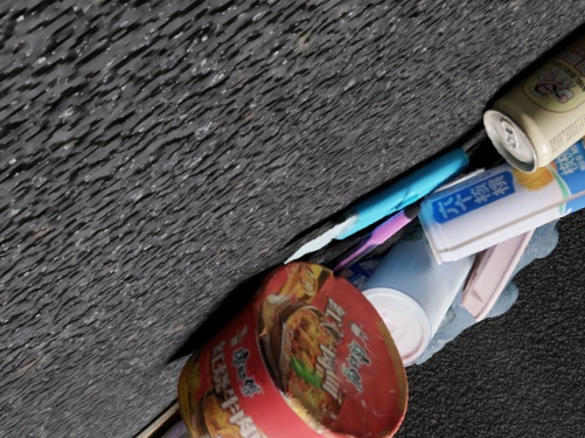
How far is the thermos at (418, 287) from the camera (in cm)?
87.4
